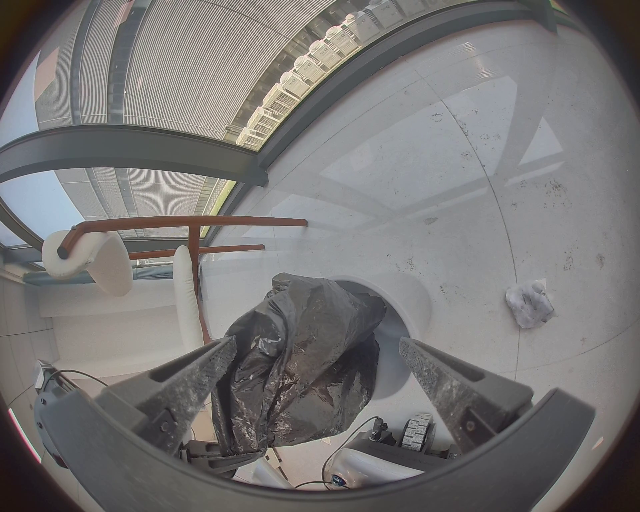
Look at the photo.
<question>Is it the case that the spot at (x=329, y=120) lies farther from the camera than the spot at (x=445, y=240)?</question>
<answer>Yes.</answer>
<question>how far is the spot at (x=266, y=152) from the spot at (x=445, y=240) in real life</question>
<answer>About 32.8 inches.</answer>
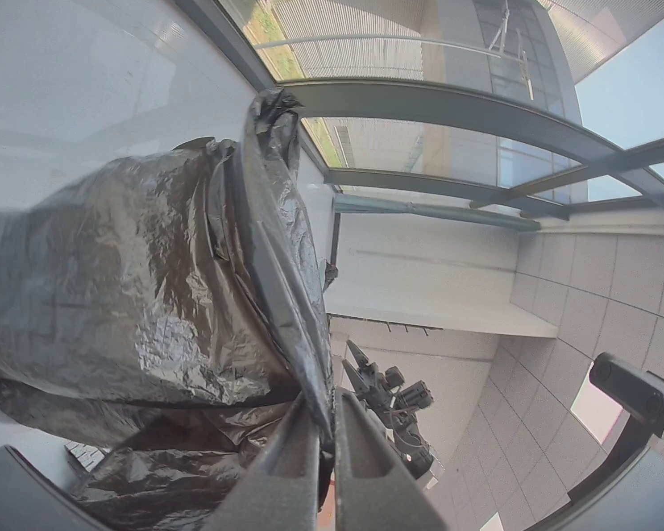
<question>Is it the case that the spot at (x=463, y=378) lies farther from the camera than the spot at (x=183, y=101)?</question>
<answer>Yes.</answer>
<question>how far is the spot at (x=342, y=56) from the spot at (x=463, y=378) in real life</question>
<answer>About 156.7 inches.</answer>
